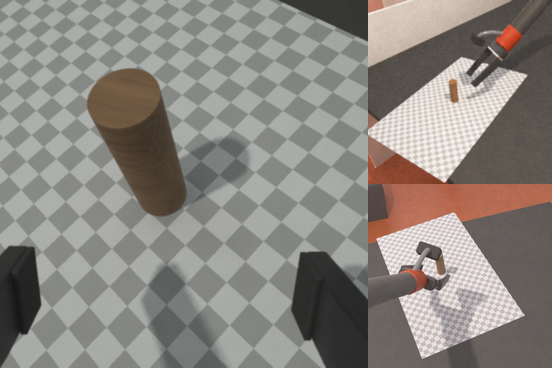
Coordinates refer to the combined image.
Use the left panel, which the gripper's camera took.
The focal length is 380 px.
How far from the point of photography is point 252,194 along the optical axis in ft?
0.69

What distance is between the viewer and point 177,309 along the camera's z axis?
0.19 meters

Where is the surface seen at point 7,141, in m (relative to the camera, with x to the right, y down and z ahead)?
(-0.117, -0.028, 0.247)

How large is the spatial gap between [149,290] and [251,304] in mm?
50

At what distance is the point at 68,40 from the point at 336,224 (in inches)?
8.84

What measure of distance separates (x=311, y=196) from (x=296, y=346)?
7.5 cm

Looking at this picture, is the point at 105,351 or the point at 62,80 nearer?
the point at 105,351

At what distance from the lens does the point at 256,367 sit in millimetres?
172

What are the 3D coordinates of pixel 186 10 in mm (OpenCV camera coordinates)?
(1, -127, 281)

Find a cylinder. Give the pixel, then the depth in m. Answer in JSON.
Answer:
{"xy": [140, 138], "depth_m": 0.143}

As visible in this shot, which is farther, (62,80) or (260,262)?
(62,80)

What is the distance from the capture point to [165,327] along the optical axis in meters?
0.18

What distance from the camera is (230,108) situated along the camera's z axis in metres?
0.24

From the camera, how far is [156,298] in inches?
7.50

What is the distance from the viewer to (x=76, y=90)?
26.0 cm

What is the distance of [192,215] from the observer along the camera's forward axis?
20.8 centimetres
